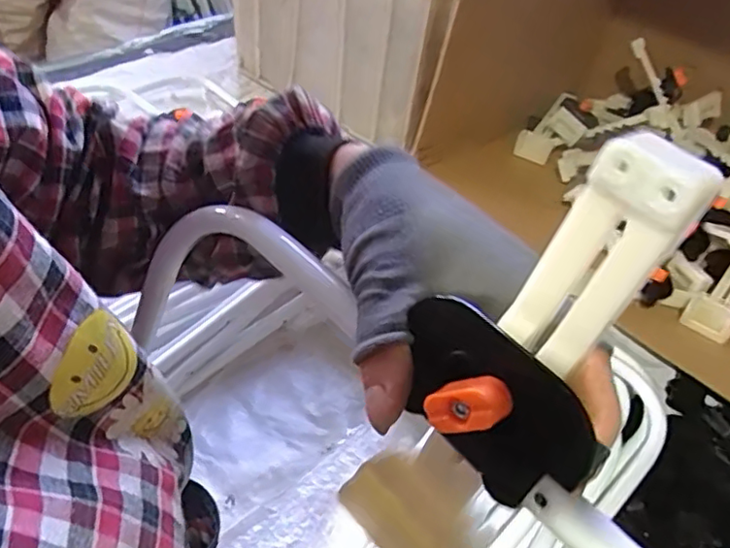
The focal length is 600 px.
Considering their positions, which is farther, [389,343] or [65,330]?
[389,343]

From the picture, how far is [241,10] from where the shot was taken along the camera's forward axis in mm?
1157

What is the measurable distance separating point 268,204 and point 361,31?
817 mm

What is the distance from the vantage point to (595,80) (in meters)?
1.256

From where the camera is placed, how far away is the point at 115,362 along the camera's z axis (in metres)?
0.206

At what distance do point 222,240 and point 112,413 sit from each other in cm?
11.9

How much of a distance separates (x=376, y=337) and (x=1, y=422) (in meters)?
0.125

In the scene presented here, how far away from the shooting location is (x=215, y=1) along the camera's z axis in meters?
1.716

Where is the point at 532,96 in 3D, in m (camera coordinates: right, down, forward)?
(0.383, -0.407, 1.422)

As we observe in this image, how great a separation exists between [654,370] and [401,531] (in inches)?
26.52

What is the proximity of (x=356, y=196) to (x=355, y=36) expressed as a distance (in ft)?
2.808

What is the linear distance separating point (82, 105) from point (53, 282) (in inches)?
7.37

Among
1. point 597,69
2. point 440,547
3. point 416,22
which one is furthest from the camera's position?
point 597,69

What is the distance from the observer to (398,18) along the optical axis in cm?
95.7

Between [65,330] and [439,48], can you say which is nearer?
[65,330]

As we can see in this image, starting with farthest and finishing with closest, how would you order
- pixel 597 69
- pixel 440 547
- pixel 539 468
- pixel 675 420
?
pixel 597 69, pixel 675 420, pixel 440 547, pixel 539 468

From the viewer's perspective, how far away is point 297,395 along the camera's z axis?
718mm

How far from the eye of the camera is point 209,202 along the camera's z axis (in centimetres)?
31.7

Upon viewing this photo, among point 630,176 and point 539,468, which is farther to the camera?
point 539,468

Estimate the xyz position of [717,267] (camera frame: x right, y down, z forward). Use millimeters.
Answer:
(517, -9, 918)

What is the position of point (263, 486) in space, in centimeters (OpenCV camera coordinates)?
(-10.7, 22.4, 62.3)

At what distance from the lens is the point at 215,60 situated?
129.6 cm

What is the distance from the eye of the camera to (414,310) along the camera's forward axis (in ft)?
0.737
